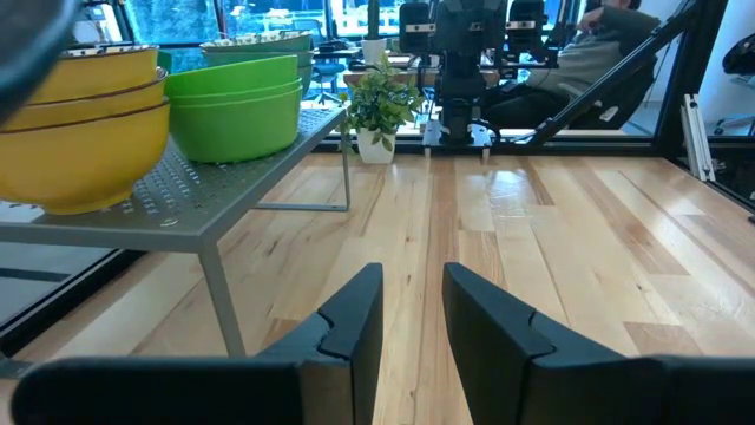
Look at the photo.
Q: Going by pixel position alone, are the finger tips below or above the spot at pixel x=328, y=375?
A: Above.
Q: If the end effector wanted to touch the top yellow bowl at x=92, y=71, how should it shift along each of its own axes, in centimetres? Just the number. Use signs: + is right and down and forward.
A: (-14.6, -5.9, 9.4)
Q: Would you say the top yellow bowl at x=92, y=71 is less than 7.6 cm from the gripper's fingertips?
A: No.
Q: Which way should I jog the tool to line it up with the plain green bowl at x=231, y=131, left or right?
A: left
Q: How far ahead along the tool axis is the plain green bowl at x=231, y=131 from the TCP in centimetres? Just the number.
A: 18.0
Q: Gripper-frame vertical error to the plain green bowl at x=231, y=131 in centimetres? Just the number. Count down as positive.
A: -1.9
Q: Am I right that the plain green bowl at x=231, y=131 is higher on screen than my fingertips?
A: Yes.
